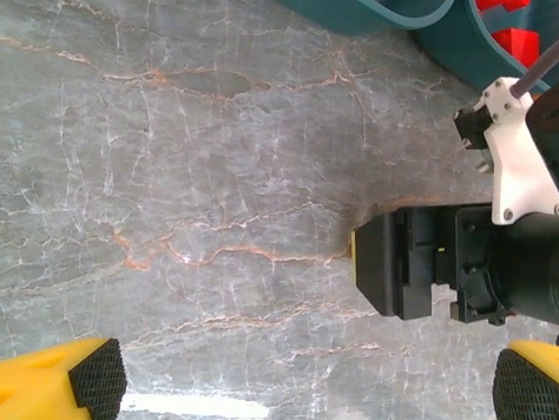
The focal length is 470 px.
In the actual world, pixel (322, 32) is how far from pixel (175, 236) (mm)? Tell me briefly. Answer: My estimate is 166 mm.
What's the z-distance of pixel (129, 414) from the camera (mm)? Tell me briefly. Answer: The camera is 256 mm from pixel (129, 414).
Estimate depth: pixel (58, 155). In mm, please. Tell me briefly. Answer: Around 233 mm.
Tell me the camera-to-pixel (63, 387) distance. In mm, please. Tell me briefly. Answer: The camera is 75 mm from pixel (63, 387).
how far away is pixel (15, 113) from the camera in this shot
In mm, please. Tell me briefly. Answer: That's 224 mm.
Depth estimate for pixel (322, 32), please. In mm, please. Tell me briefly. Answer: 307 mm from the camera.
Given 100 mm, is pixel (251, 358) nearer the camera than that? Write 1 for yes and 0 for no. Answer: 0
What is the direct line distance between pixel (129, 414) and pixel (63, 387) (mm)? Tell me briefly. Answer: ~204 mm
